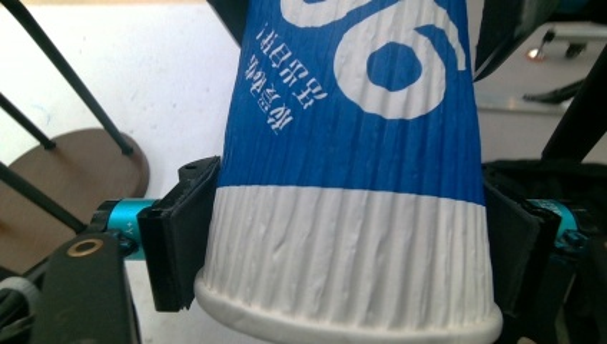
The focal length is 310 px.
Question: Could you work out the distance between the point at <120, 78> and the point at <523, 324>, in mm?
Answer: 355

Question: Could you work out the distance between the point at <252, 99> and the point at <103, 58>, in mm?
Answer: 344

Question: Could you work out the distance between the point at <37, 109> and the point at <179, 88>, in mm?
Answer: 128

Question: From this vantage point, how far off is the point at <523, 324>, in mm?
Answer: 75

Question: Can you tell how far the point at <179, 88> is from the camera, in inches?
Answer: 11.6

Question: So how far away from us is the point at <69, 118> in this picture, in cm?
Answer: 27.3

